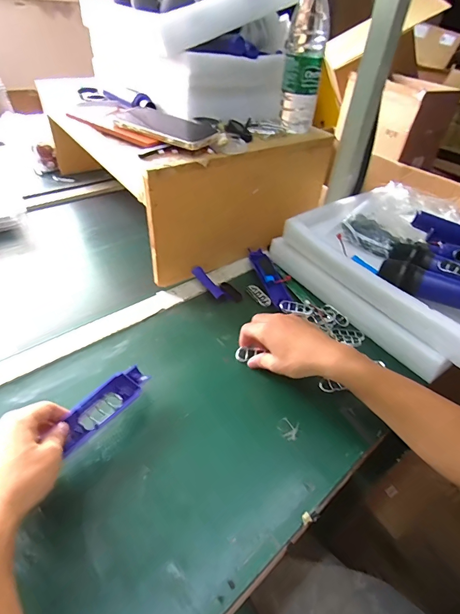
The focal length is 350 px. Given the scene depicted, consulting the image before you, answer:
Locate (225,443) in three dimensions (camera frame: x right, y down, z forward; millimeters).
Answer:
(-4, 158, 411)

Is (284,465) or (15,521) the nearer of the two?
(15,521)

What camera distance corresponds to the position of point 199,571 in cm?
32.0

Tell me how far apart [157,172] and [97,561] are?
0.439 meters

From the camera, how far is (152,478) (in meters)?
0.377

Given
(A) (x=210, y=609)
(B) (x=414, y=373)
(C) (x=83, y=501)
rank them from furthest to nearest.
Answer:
(B) (x=414, y=373) → (C) (x=83, y=501) → (A) (x=210, y=609)

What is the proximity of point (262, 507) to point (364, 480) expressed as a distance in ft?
1.937

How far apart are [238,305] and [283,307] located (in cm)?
7.6

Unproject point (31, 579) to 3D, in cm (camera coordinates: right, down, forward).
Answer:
(-16.9, 23.2, 31.1)

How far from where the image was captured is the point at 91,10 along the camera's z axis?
686mm

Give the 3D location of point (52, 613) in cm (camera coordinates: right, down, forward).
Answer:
(-14.4, 24.9, 29.7)

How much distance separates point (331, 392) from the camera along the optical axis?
0.461m

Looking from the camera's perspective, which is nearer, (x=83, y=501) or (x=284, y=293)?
(x=83, y=501)

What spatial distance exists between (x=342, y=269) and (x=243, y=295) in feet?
0.559

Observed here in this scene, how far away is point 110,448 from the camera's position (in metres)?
0.399

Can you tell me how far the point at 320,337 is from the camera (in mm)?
423

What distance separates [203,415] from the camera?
436mm

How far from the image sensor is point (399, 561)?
76.9 cm

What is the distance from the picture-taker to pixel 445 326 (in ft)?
1.446

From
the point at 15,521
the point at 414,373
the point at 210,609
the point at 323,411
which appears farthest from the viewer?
the point at 414,373

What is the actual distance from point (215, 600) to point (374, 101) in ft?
2.526

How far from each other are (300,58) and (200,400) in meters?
0.559

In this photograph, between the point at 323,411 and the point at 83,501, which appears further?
the point at 323,411
